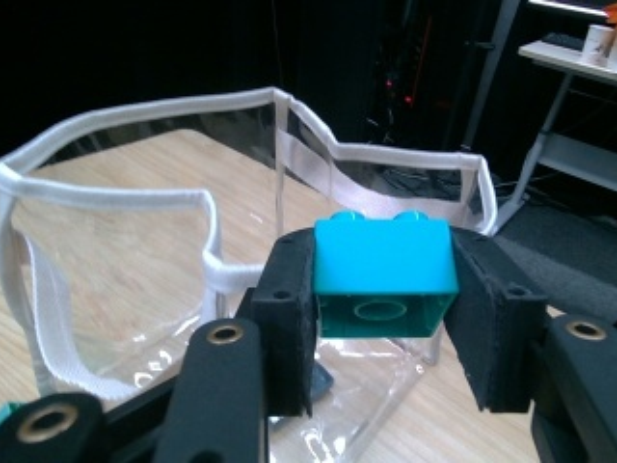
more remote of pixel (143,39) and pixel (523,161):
Pixel (523,161).
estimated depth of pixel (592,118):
5ft.
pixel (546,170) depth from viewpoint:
6ft.
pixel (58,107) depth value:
4ft.
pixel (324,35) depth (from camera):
5ft.
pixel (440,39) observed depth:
6ft.
